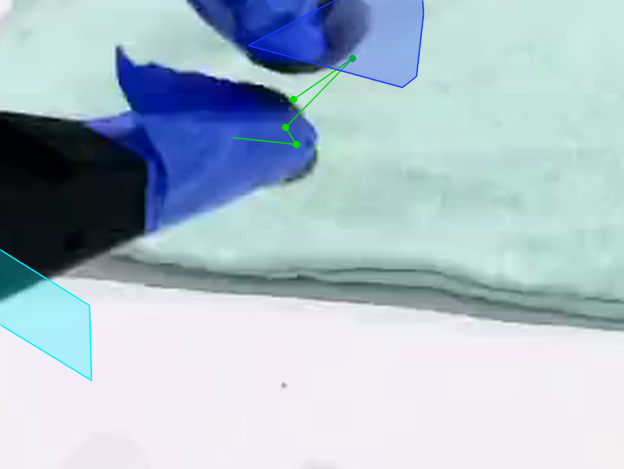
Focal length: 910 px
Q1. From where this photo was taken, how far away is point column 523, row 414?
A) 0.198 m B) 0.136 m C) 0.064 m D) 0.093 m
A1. B

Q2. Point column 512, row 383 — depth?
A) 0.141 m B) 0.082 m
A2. A

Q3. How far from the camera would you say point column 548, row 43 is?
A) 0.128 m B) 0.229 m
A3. B

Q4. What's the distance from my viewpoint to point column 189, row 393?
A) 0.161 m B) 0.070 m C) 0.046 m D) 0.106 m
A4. A

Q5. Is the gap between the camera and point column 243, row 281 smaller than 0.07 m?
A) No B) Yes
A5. A

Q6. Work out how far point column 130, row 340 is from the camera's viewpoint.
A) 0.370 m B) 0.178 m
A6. B

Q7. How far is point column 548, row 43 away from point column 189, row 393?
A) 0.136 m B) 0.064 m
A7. A

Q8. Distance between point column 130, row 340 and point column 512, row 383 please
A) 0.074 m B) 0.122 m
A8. A

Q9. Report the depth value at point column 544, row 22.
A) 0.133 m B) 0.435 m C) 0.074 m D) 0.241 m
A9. D

